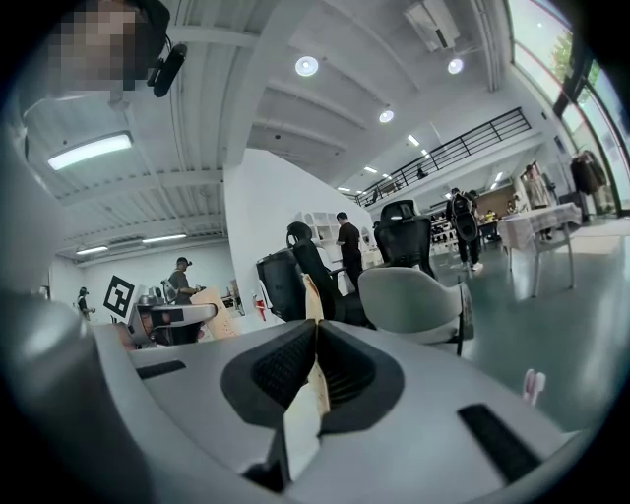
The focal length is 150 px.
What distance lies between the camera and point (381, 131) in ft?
14.051

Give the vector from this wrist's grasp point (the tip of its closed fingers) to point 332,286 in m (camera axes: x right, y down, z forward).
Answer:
(0.102, 0.177, 0.773)

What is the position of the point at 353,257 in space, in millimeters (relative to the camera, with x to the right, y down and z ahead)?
(611, 138, 2386)

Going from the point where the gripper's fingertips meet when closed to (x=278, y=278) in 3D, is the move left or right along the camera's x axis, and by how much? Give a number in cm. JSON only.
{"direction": "left", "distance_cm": 35.4}

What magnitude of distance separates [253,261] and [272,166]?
2.197 meters

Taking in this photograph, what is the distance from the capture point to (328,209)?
333.2cm

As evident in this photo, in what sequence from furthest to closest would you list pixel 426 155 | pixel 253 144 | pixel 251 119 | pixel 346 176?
pixel 346 176 → pixel 253 144 → pixel 426 155 → pixel 251 119

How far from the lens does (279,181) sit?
2782 mm

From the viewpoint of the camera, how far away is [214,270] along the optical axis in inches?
143.21

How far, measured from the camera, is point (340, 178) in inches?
254.08

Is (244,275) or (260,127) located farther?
(260,127)

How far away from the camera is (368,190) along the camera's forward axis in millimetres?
6042

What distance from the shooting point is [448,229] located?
4168 millimetres

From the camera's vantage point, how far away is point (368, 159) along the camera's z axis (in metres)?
5.160

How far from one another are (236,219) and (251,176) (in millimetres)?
1326

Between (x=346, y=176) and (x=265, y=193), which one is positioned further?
(x=346, y=176)

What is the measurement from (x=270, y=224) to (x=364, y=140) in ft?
17.306

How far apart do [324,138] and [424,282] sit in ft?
20.359

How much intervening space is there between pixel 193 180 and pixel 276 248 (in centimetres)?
166.4

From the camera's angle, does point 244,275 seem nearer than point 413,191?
Yes

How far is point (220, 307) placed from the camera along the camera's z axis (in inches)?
8.91

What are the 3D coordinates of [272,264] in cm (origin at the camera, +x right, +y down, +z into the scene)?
(-43.0, 14.9, 140.4)

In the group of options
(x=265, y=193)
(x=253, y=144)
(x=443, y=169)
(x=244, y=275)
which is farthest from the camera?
(x=253, y=144)

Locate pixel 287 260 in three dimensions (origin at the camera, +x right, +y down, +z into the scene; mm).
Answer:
(-259, 103, 1328)

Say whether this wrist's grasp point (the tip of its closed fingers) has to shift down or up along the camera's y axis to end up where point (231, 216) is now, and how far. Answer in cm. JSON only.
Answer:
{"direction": "up", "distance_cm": 43.7}

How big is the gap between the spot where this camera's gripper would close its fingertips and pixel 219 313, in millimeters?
208

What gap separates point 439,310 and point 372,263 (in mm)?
3149
